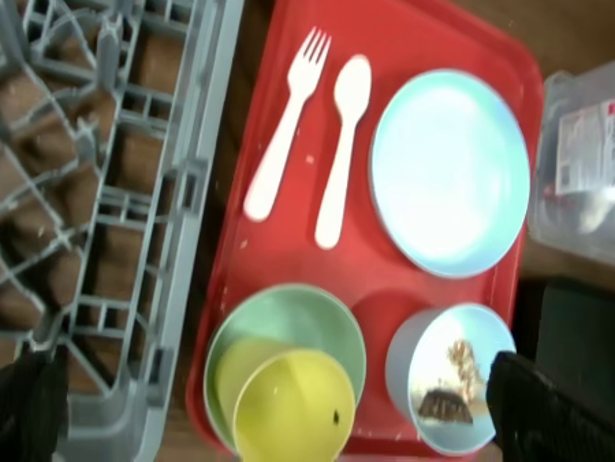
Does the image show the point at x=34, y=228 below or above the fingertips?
above
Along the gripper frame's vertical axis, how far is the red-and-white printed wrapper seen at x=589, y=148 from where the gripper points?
down by 4.9 cm
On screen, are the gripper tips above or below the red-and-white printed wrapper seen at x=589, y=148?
below
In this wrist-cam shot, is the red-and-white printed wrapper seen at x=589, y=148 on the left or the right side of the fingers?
right
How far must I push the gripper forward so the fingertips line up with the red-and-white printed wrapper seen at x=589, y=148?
about 32.0 cm
